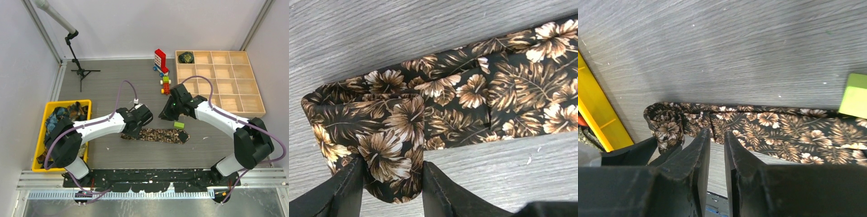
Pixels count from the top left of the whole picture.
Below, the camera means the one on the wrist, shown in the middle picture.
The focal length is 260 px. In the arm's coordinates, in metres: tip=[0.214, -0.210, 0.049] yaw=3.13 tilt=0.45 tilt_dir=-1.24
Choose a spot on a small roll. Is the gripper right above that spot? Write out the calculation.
Small roll: pixel (390, 150)
Spot straight below the gripper: (391, 165)
Gap right in the image ≈ 0.002 m
Gap up in the image ≈ 0.018 m
Image right, in the arm's axes = (cos(yaw), sin(yaw)) = (cos(3.13), sin(3.13)) = (-1.000, 0.012)
Image up, in the arm's axes = (-sin(yaw), cos(yaw)) = (-0.012, -1.000)
Move = gap right · image right + gap up · image up = 0.002 · (-1.000, 0.012) + 0.018 · (-0.012, -1.000) = (-0.002, -0.018) m
New position = tip + move = (0.214, -0.210) + (-0.002, -0.018) = (0.212, -0.228) m
Distance to move = √((-0.002)² + (-0.018)²) = 0.018 m
Lined up (within 0.02 m)? 0.018 < 0.02, so yes
